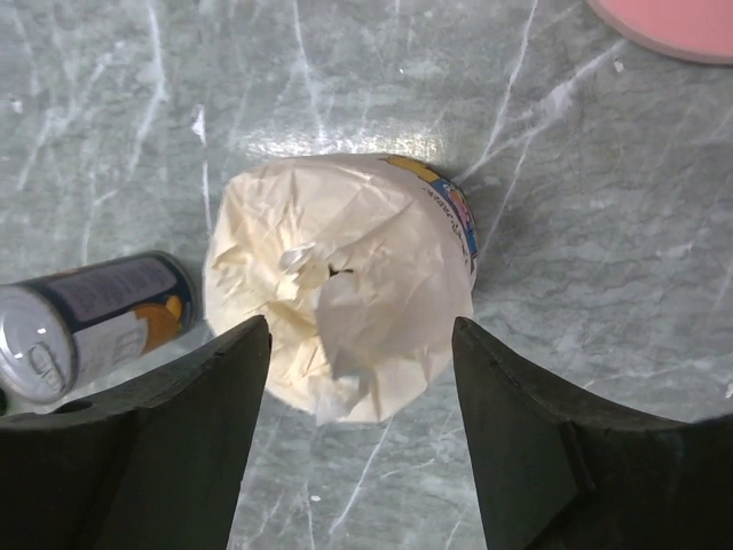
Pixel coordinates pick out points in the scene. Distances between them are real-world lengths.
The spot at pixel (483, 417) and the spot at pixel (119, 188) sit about 34.4 cm from each other.
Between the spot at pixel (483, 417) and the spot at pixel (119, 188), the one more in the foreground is the spot at pixel (483, 417).
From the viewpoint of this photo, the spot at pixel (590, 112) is 23.7 cm away.
